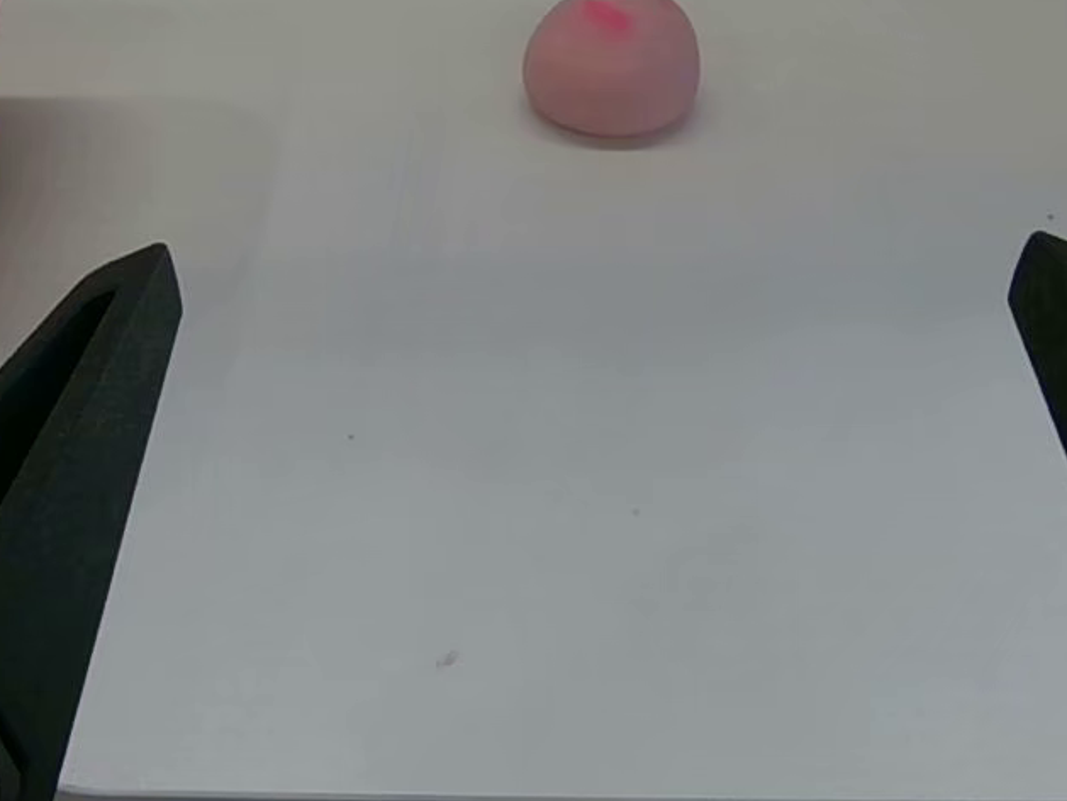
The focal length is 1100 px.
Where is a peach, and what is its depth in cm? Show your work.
Pixel: (609, 56)
Edge pixels: (523, 59), (701, 59)
Size in the image = 701 - 523 = 178 px
Actual size: about 6.3 cm
Distance from the camera = focal length * actual size / size in the image = 1100 * 6.3 / 178 = 38.9 cm
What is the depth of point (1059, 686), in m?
0.254
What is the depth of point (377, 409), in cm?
31.2
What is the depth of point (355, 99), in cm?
41.4
